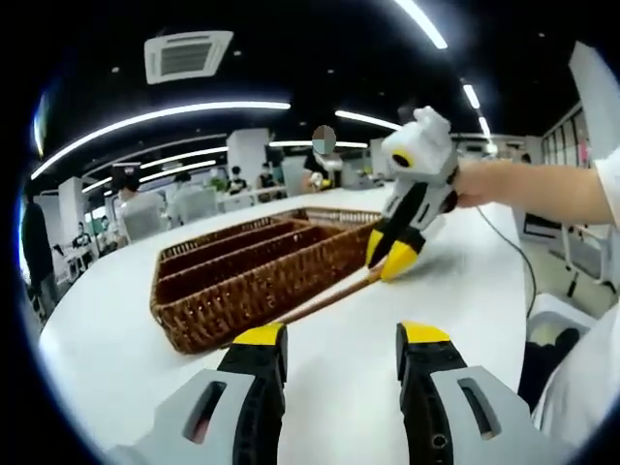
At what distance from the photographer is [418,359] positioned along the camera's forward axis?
71mm

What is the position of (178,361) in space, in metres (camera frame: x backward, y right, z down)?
(-0.112, -0.129, 0.103)

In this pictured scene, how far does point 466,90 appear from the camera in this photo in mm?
2431

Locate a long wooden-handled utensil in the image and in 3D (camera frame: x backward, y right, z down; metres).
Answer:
(325,299), at (-0.205, -0.007, 0.062)

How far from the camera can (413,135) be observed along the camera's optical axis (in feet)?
0.604

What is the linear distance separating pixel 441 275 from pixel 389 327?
0.363ft

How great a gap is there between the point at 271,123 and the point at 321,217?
176.87 inches

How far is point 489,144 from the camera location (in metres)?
3.184

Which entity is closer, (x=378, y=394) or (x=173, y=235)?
(x=378, y=394)

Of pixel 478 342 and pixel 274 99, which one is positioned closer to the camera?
pixel 478 342

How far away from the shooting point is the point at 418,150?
0.617ft

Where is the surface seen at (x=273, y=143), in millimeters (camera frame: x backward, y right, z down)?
(-4052, -1296, -2104)

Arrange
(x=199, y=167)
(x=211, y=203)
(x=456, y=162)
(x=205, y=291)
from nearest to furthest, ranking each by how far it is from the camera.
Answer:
1. (x=205, y=291)
2. (x=456, y=162)
3. (x=211, y=203)
4. (x=199, y=167)

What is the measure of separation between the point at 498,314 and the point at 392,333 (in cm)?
10.5

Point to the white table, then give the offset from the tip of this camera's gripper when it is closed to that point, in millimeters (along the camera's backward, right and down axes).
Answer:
(484,281), offset (-62, 179, -2)

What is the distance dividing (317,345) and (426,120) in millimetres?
234

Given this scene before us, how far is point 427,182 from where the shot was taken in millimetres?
212

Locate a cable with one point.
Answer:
(519, 250)

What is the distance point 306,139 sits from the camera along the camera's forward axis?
4194 mm

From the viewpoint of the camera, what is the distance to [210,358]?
124 mm

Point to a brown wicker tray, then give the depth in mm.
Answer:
(241, 290), 163 mm
